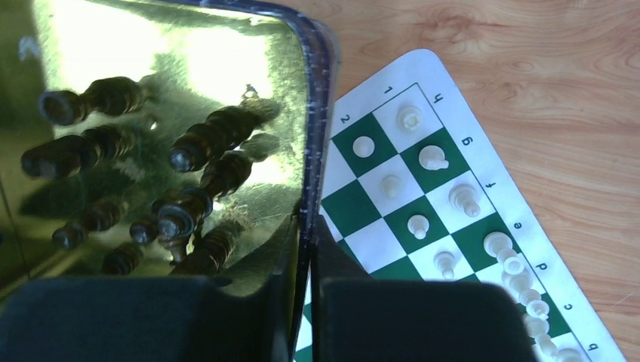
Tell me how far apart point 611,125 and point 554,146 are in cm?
3.4

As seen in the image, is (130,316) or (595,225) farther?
(595,225)

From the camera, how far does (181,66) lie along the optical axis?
0.425 ft

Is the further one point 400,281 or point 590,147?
point 590,147

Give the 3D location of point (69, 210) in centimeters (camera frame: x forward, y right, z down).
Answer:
(16.3, -12.5, 1.6)

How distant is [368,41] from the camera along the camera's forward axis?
9.18 inches

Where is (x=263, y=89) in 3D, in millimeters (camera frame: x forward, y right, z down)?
(128, -21, -35)

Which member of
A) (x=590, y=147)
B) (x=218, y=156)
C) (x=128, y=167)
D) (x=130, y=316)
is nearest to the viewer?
(x=130, y=316)

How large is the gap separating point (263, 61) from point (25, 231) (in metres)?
0.158

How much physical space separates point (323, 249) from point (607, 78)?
229 millimetres

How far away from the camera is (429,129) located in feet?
0.776

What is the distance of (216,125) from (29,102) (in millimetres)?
93

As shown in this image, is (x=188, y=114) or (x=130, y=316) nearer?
(x=130, y=316)

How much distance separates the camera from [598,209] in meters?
0.224

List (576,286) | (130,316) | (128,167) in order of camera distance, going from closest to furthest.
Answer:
(130,316), (128,167), (576,286)

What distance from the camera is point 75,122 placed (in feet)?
0.415

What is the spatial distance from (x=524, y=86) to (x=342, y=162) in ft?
0.444

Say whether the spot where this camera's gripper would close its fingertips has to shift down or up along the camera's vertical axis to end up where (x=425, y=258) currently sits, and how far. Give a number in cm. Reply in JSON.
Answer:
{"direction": "down", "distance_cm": 4.3}

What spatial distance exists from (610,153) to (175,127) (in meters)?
0.267

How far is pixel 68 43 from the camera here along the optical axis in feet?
0.435

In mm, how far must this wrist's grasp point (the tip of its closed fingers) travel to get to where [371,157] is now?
118

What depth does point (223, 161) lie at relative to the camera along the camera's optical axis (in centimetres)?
13.8

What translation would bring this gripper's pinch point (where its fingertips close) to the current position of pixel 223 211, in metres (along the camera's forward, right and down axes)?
(0.003, -0.038, -0.004)

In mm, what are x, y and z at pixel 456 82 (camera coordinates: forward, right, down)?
(226, 98, -68)

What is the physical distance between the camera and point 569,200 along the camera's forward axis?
22.7cm

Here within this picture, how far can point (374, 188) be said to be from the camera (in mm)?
255

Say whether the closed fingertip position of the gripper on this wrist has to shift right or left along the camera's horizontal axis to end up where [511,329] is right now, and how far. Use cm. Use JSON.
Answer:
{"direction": "right", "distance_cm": 2.5}
